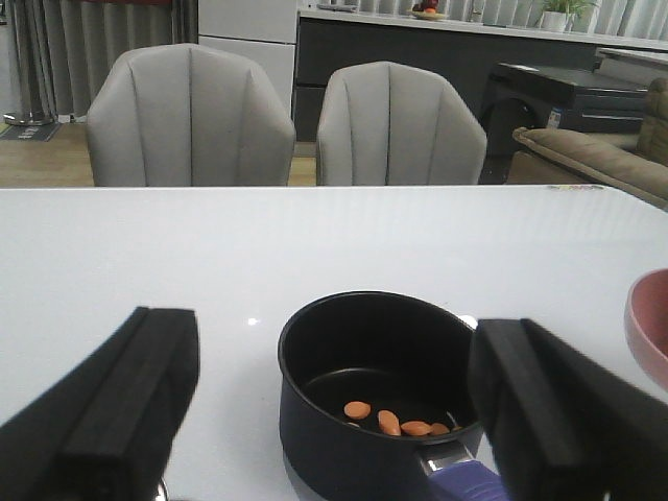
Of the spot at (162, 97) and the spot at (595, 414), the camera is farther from the spot at (162, 97).
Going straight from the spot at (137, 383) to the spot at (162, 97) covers 1208 mm.
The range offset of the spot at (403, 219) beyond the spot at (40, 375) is 384 mm.
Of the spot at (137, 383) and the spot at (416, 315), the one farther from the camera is the spot at (416, 315).
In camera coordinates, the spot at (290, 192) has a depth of 891 mm.
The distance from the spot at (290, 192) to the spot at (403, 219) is 203 mm.
